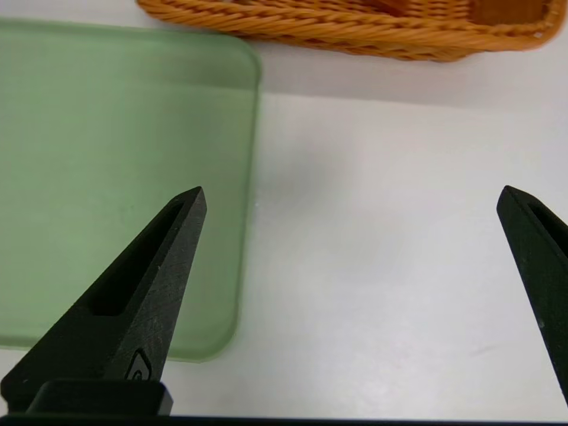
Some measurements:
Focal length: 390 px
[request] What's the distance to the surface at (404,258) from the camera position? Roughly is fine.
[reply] ~31 cm
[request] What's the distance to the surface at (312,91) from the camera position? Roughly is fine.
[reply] ~33 cm
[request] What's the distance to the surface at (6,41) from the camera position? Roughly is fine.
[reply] ~35 cm
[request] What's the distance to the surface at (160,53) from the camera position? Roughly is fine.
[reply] ~34 cm
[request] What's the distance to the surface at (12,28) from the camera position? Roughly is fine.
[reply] ~35 cm
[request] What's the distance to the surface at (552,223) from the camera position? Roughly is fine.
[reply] ~9 cm
